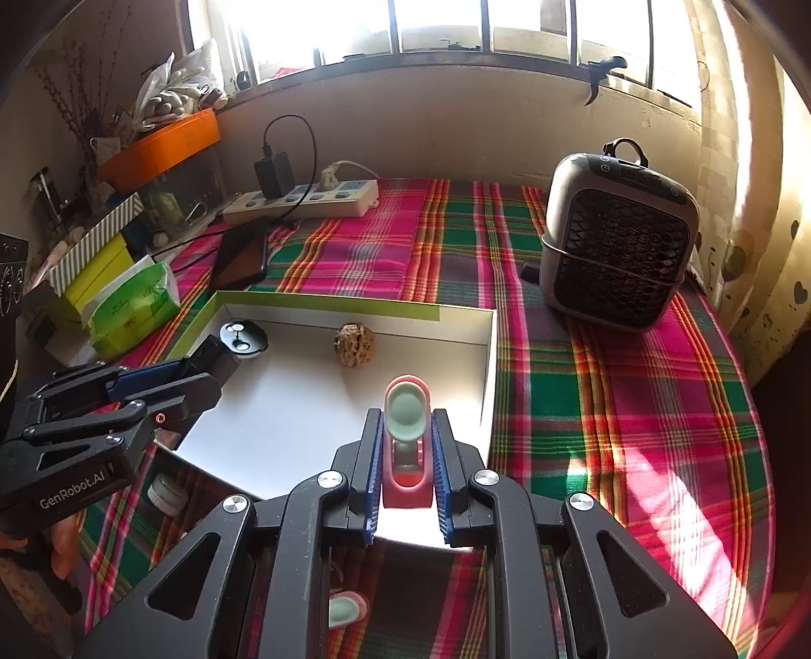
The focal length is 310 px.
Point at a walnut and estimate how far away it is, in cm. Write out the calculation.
Position in the image: (353, 339)
Edge pixels: (352, 367), (355, 322)
Apparent size = sqrt((355 - 352)**2 + (367 - 322)**2) = 45 px
True size ~ 3.0 cm
Distance = focal length * true size / apparent size = 310 * 3.0 / 45 = 20.7 cm
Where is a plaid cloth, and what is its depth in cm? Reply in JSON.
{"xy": [649, 422], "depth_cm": 16.6}
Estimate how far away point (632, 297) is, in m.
0.19
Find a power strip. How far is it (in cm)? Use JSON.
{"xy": [353, 197], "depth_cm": 36.7}
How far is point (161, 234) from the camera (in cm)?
43.4
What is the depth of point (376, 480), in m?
0.08
